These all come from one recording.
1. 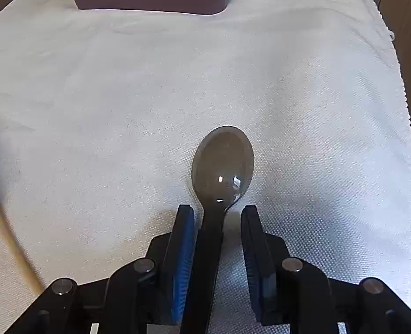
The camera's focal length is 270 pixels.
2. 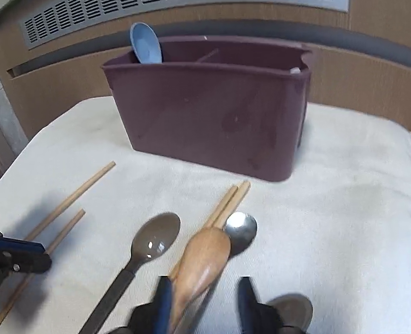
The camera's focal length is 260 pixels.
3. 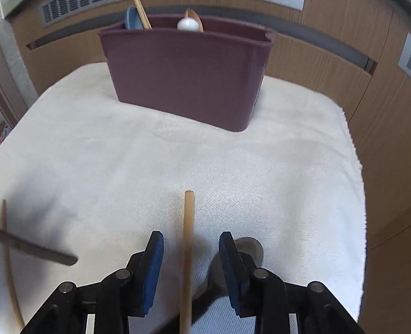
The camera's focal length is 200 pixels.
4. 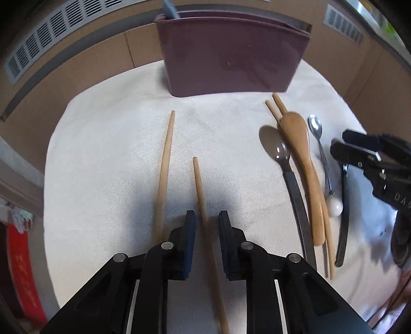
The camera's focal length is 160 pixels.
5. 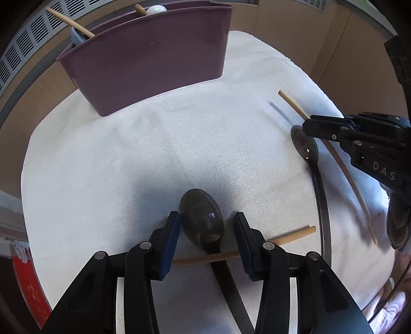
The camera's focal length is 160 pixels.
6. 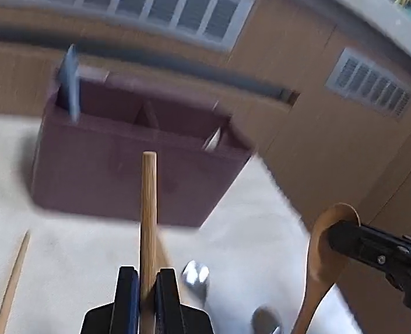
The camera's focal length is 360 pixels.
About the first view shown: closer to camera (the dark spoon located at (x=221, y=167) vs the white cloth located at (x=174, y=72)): the dark spoon
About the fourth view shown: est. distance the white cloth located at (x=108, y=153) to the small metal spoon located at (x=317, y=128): 9.6 inches
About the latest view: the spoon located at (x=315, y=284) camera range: 8.2 inches
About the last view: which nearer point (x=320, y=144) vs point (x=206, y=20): point (x=206, y=20)
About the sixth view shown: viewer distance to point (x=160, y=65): 16.2 inches
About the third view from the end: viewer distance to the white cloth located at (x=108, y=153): 5.6 inches
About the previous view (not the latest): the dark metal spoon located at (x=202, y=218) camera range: 4.1 inches
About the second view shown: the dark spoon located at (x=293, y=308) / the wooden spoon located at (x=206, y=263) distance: 2.6 inches
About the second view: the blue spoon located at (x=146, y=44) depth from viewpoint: 9.9 inches
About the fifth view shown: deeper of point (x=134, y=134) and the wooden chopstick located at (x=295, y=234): point (x=134, y=134)
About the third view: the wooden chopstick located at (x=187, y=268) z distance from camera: 5.0 inches
